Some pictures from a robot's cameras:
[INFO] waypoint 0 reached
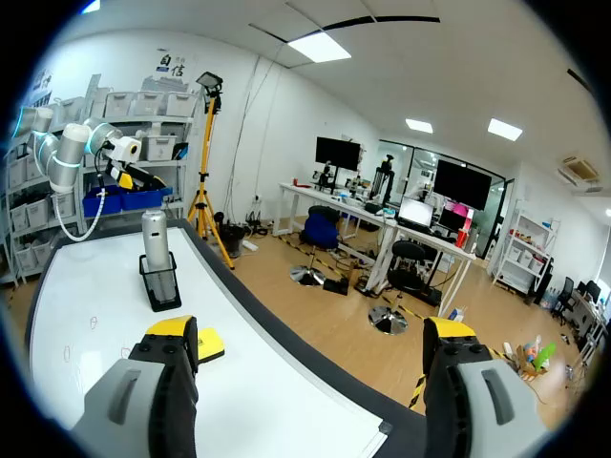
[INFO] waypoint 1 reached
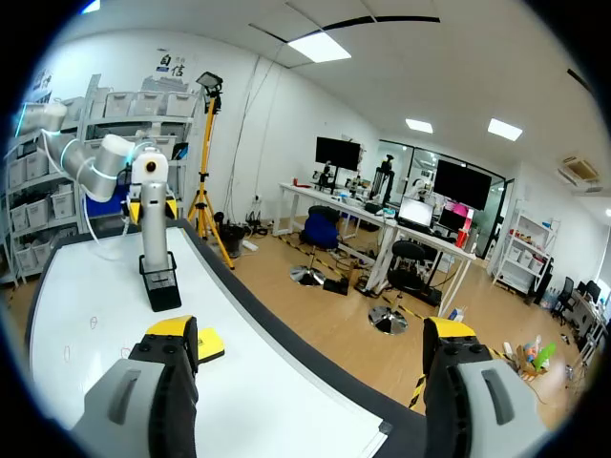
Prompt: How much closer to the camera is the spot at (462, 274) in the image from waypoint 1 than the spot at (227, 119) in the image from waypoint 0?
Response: 87 centimetres

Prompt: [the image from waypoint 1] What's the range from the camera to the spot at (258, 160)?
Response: 280 centimetres

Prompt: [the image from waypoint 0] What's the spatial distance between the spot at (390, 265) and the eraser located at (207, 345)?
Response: 215 centimetres

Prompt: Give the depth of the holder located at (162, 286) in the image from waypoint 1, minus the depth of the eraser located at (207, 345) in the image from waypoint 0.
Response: 4 centimetres

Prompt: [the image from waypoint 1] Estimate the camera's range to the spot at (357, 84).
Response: 266 centimetres

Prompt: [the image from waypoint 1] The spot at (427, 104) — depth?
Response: 248 centimetres

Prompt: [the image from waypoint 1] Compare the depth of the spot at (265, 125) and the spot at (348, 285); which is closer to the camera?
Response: The spot at (348, 285)

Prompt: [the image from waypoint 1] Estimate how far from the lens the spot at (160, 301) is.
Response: 30 centimetres

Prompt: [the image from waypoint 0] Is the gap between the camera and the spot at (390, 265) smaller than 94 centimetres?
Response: No

